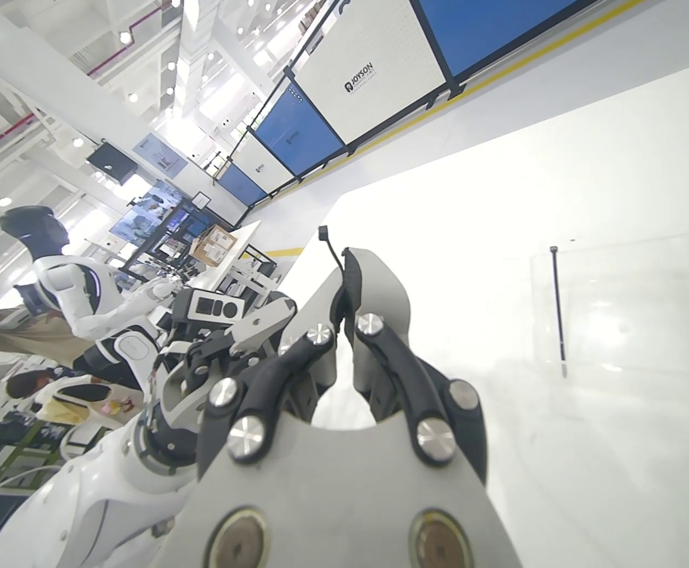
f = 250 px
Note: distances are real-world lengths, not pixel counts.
[INFO] direct distance the spot at pixel column 617, row 373–the spot at pixel column 263, row 59: 605.3 cm
[INFO] direct distance the spot at pixel column 507, row 240–the spot at pixel column 569, row 65: 179.3 cm
[INFO] direct distance the spot at pixel column 246, row 207–the spot at pixel column 631, row 54: 465.4 cm
[INFO] proximity winner the spot at pixel column 617, row 373 vs the spot at pixel column 246, row 207: The spot at pixel column 617, row 373
[INFO] the spot at pixel column 216, row 115 distance from viewpoint: 451.6 cm
